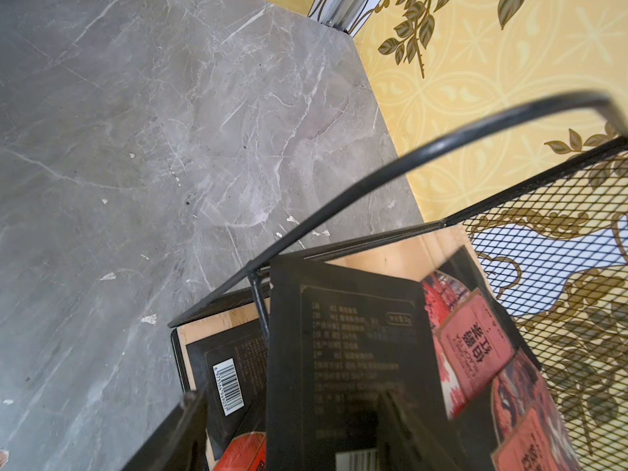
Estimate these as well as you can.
Find the distance between the barcode at [228, 382] and the camera.
217 millimetres
quick q: pixel [592, 456] farther from cam than the black-backed tea bag at [345, 347]? Return a boolean.
true
What's the depth to pixel [43, 223]?
192 millimetres
So how far is the barcode at [228, 382] from the black-backed tea bag at [345, 347]?
157 millimetres
I need to know which is nearer the camera, pixel [560, 444] or pixel [101, 129].
pixel [560, 444]
What's the distance from my viewpoint to pixel [162, 307]?
220 millimetres
